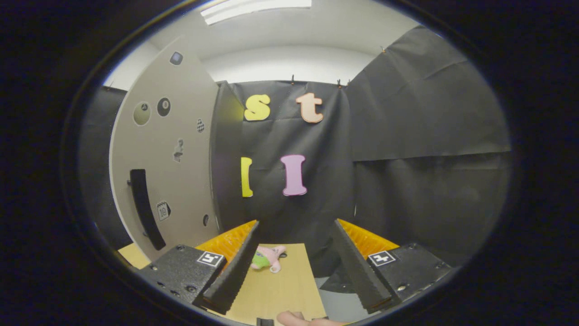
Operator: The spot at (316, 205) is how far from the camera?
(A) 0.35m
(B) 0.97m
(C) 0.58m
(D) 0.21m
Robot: (B) 0.97m
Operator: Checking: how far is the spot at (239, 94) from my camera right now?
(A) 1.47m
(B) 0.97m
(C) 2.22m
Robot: (B) 0.97m
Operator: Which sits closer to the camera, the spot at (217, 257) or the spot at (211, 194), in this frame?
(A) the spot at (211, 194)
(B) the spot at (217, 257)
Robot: (B) the spot at (217, 257)
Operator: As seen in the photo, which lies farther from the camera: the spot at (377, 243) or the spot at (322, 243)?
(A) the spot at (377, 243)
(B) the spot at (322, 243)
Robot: (B) the spot at (322, 243)
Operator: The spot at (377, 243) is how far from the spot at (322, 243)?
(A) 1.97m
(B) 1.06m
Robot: (B) 1.06m
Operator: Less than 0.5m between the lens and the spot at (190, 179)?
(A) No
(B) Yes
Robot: (B) Yes
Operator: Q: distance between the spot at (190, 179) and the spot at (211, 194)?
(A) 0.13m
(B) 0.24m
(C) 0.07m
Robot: (A) 0.13m
